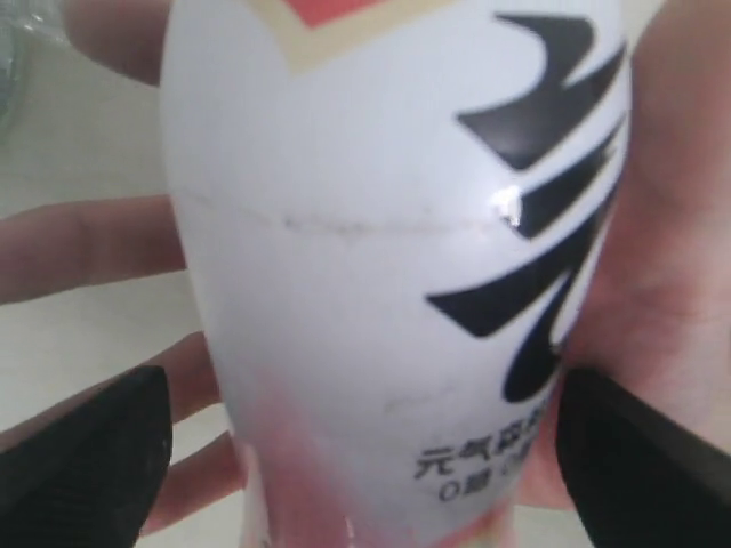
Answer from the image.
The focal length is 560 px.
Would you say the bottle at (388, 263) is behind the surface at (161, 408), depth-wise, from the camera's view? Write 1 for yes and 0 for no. 0
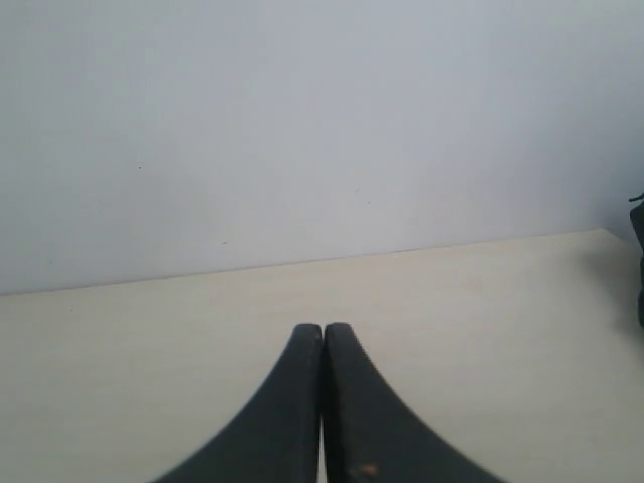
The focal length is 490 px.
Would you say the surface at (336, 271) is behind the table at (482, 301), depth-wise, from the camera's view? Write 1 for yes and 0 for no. 1
